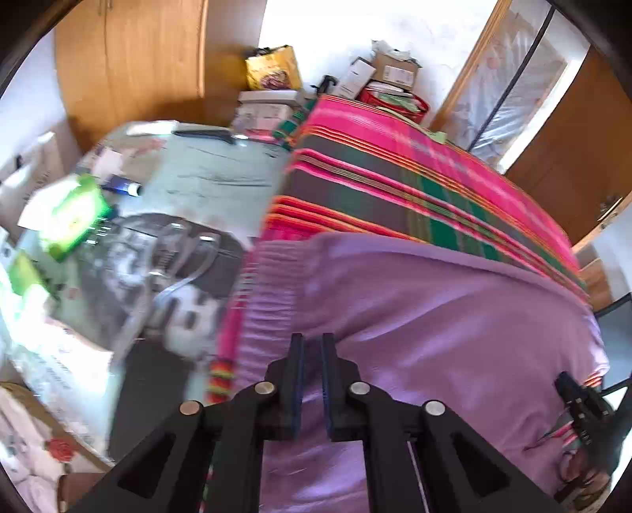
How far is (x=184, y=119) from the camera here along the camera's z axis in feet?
2.04

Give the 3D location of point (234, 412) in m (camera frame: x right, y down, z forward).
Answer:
(-0.024, 0.041, 0.063)

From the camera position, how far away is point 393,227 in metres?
0.20

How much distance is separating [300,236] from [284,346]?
0.267ft

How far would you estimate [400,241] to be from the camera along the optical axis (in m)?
0.17

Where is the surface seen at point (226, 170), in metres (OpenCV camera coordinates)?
(-0.148, -0.181, 0.362)

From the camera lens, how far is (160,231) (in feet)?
0.94

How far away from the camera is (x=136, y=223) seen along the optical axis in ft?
0.94

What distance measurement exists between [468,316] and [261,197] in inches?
12.35

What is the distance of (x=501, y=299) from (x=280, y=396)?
0.738 feet

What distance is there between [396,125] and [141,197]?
427mm

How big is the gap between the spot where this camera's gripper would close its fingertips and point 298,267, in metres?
0.04

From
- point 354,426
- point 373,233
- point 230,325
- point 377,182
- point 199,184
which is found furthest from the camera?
point 199,184

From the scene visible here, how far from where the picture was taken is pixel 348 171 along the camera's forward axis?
0.22 m

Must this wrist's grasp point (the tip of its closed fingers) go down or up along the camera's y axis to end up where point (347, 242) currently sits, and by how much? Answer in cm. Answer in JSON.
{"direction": "up", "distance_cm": 5.8}

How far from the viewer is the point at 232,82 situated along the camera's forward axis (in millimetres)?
711

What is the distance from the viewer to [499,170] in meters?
1.32

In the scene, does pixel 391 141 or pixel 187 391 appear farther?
pixel 391 141

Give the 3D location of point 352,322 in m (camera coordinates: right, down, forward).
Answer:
(0.023, 0.026, 0.141)

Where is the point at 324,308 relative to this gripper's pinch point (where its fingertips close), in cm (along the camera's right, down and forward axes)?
(0.7, -1.7, 1.1)

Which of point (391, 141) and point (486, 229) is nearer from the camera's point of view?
point (486, 229)

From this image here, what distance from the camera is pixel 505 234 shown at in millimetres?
259

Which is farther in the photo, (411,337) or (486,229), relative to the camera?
(486,229)

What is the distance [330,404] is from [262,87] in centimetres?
121.3

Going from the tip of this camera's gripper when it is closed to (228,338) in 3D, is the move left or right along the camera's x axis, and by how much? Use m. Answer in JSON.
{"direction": "left", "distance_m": 0.051}

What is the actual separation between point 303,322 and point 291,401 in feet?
0.21

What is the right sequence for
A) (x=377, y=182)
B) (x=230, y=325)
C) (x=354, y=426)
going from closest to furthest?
(x=354, y=426) < (x=230, y=325) < (x=377, y=182)
